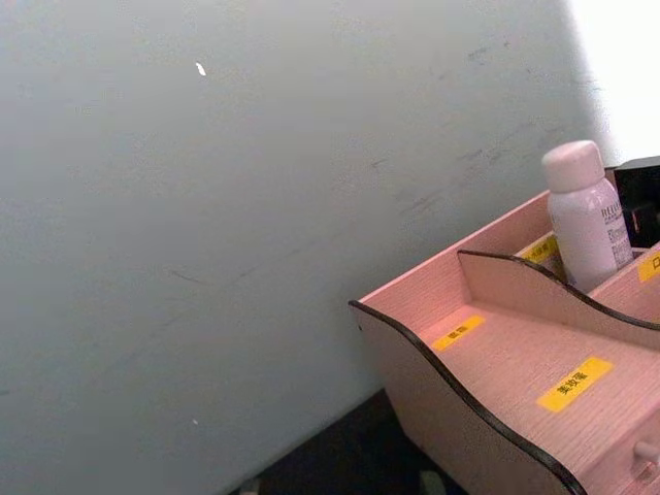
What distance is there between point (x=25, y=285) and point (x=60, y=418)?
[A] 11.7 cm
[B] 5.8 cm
A
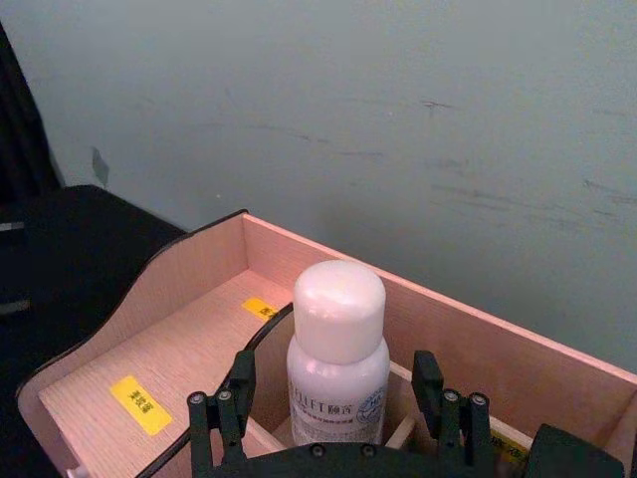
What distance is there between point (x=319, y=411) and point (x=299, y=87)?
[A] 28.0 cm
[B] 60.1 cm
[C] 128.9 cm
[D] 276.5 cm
A
